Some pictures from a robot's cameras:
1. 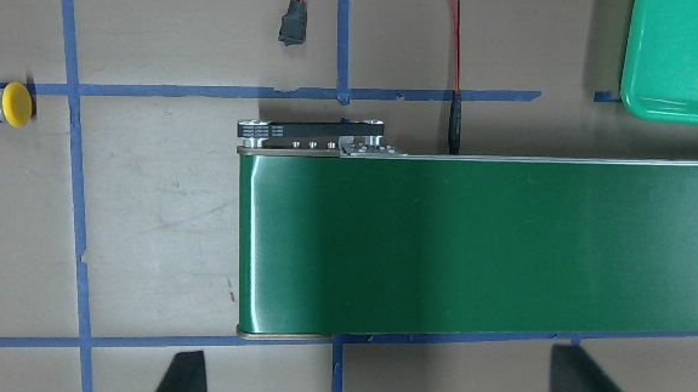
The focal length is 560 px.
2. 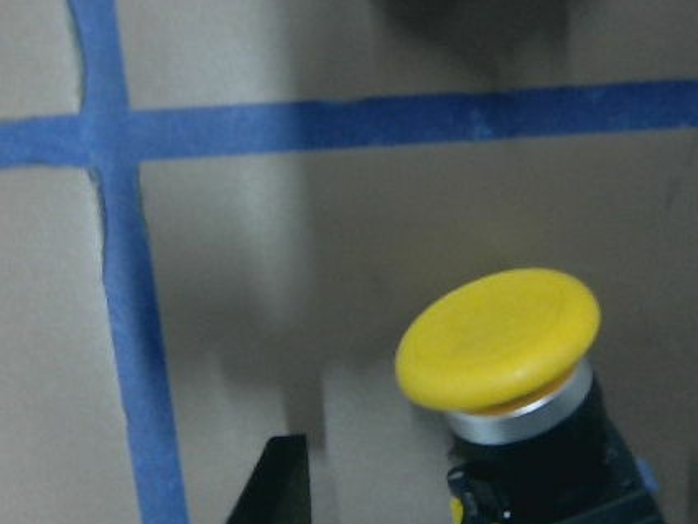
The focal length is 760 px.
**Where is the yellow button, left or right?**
right

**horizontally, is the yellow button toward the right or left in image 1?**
left

